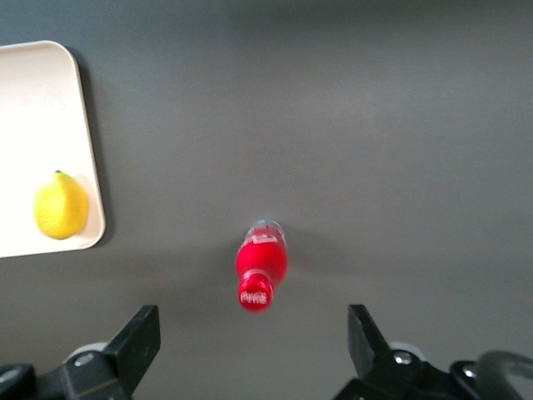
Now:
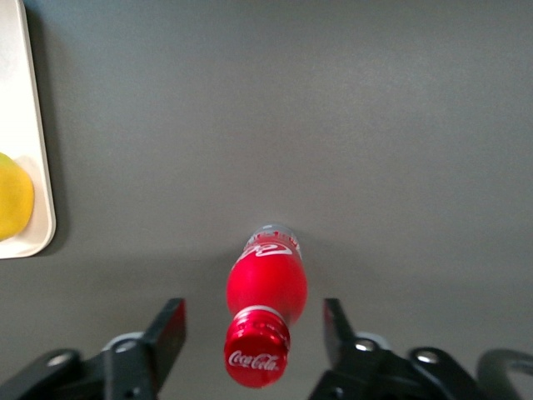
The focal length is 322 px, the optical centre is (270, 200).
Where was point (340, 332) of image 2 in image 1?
on the gripper
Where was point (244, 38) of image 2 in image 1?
[240, 83]
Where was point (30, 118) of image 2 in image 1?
[83, 146]
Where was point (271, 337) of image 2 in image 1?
[263, 286]
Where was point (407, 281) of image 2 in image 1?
[364, 258]
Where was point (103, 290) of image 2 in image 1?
[142, 271]
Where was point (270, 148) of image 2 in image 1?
[261, 164]
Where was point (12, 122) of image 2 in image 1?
[70, 149]
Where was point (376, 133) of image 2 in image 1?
[338, 151]
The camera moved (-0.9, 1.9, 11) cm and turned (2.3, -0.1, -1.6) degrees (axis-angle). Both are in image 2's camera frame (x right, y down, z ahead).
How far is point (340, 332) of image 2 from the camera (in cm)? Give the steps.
Same point in image 1: it moves with the camera, so can't triangulate
Depth ≈ 11.1 cm
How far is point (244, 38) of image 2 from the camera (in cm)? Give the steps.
Same point in image 1: (240, 83)
Lens distortion: small
Without the rotation = (240, 83) rotated by (-2.3, 0.1, 1.6) degrees = (244, 97)
Shift in y = 97 − 38 = 59 px
Pixels from centre = 97 − 200 = -103 px
Depth = (focal length × move down − pixels from centre × move ahead) / shift = (322 × 1.9 − (-103) × 11) / 59 = (611.8 − (-1133)) / 59 = 1744.8 / 59 = 29.6 cm
